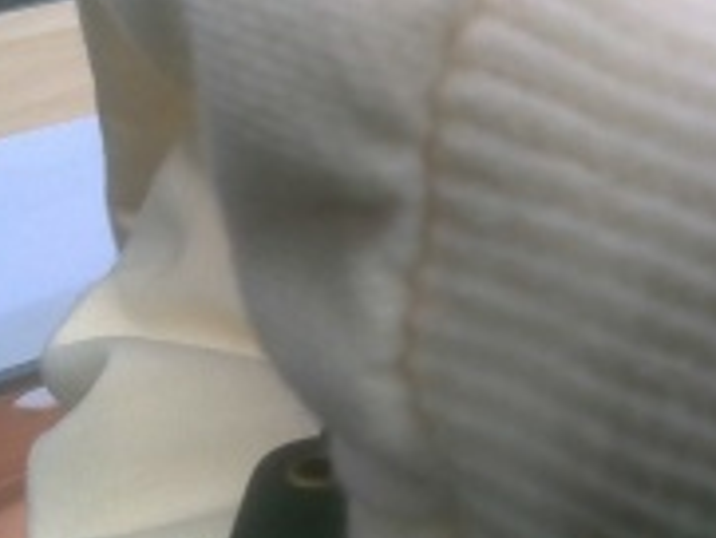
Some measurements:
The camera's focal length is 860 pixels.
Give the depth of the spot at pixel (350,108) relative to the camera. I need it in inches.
2.2
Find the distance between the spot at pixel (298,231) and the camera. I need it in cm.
6.2
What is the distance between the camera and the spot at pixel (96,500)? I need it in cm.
12.3
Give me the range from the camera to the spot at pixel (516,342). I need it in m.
0.054
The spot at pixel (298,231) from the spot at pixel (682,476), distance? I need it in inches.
1.2
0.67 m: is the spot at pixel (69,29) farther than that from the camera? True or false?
false
